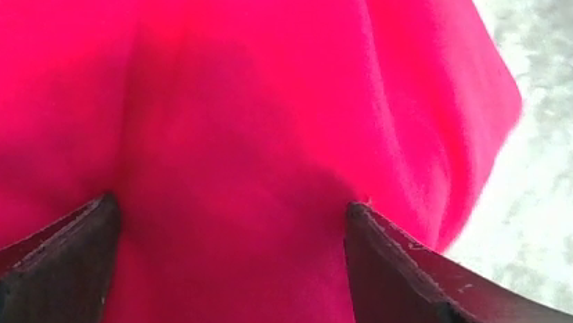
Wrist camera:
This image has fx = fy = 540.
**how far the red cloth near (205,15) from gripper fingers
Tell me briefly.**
Approximately 5.6 cm.

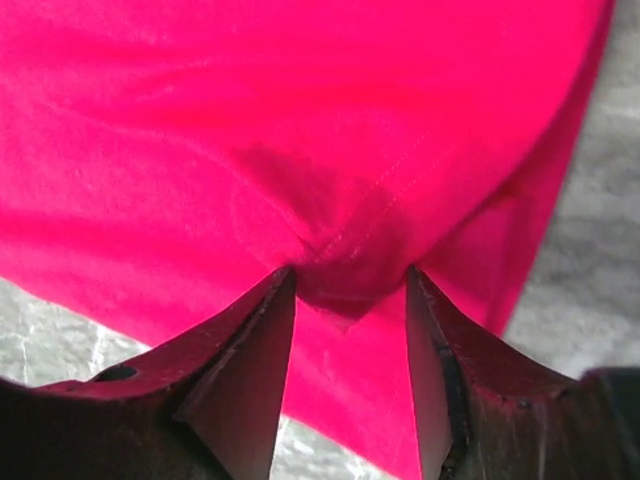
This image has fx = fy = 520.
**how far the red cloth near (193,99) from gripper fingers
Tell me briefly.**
Approximately 8.1 cm.

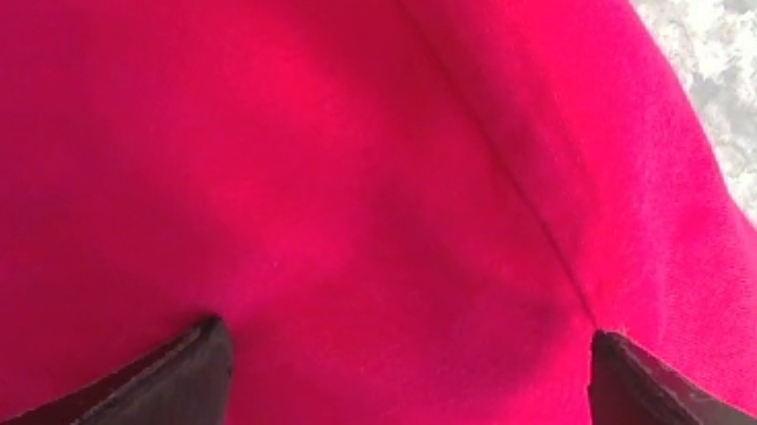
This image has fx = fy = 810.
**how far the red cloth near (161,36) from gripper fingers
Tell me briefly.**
Approximately 6.7 cm.

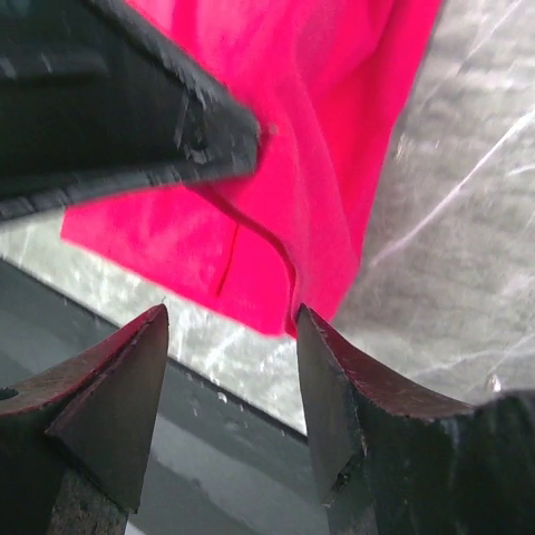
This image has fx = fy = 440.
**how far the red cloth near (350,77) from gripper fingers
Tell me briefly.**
Approximately 14.4 cm.

